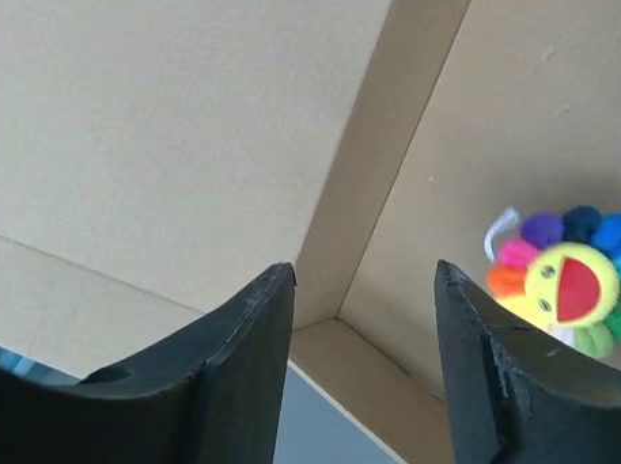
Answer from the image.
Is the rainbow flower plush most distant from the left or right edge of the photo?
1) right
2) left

2) left

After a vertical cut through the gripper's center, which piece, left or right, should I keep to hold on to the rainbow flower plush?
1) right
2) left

1) right

